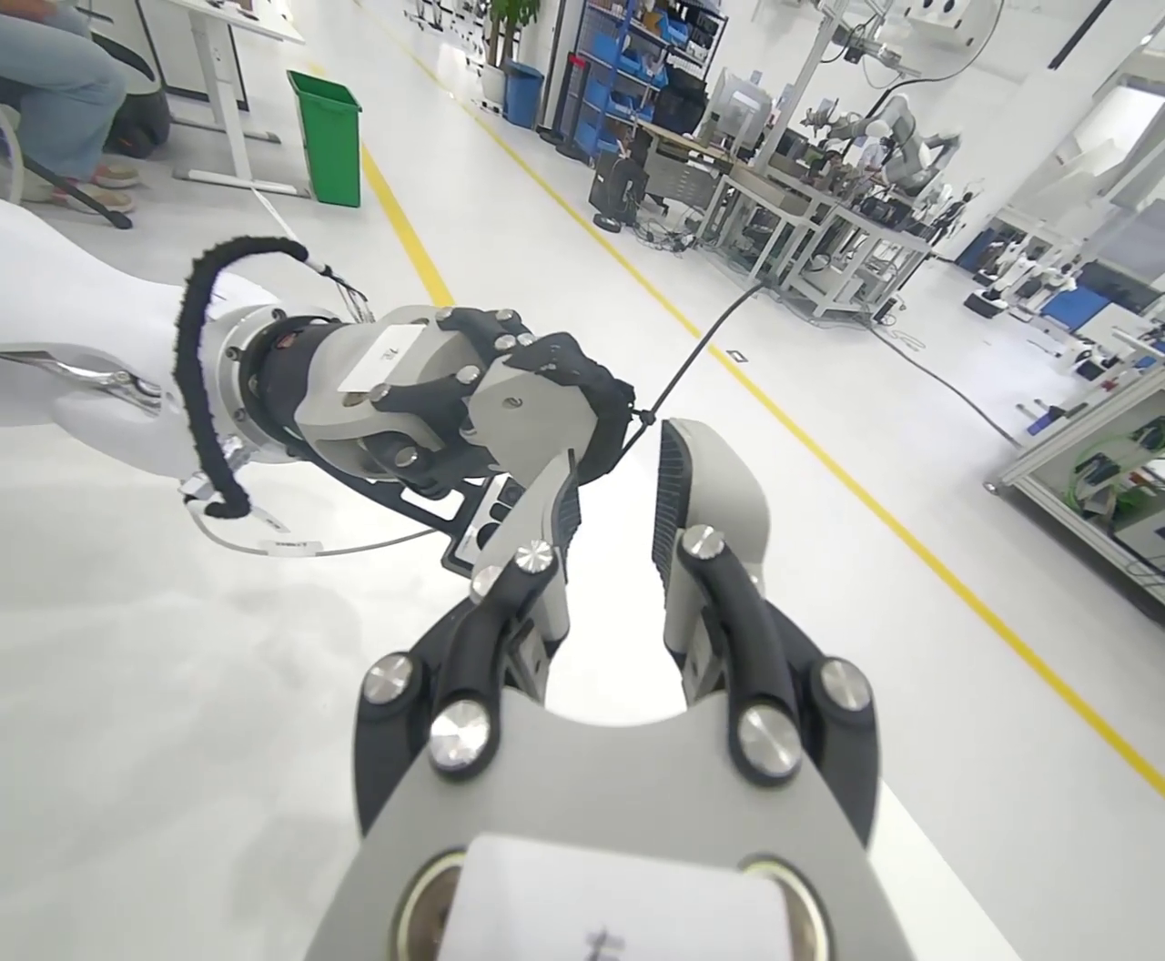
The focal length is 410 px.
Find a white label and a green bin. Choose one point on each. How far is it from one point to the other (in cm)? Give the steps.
White label: pixel (528, 899), depth ≈ 4.4 cm
Green bin: pixel (329, 111), depth ≈ 188.3 cm
Offset across the image ≈ 209.3 cm
Depth offset = 188.3 − 4.4 = 183.9 cm
Distance = √(offset across the image² + depth offset²) = √(209.3² + 183.9²) = 278.6 cm
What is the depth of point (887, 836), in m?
0.380
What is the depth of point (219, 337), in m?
0.173
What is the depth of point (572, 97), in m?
4.607
